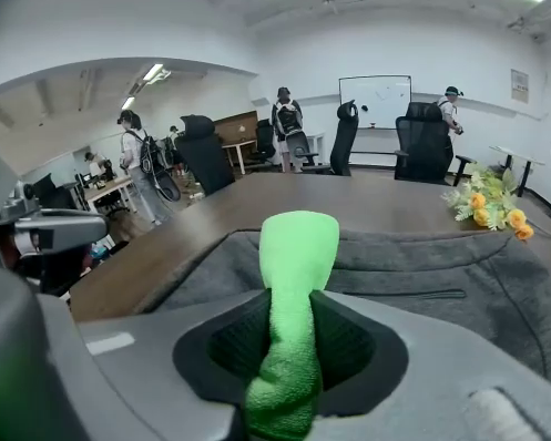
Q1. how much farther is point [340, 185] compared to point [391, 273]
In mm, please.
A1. About 352 millimeters.

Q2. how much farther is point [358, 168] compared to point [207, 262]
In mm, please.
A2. About 2631 millimeters.

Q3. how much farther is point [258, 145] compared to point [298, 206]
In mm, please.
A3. About 3037 millimeters.

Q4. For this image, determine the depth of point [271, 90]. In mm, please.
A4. About 2901 millimeters.

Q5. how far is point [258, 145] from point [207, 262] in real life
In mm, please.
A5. About 3668 millimeters.

